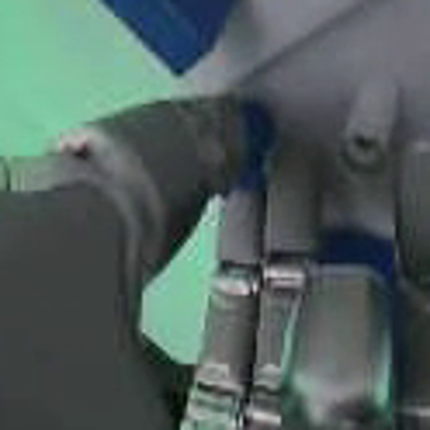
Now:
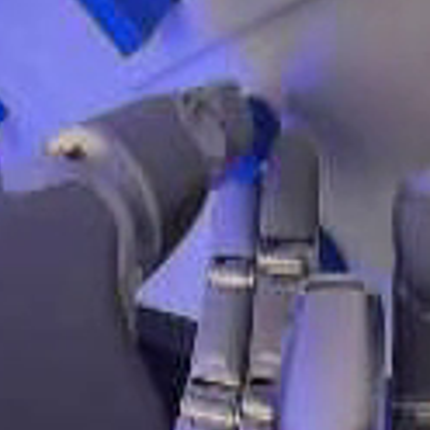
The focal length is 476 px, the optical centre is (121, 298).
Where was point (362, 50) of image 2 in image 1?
out of view
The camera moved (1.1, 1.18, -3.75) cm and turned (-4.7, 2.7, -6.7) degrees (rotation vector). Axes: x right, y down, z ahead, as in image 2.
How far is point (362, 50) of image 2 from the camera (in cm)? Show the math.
Match in image 1: out of view, so can't triangulate
Depth ≈ 10.0 cm
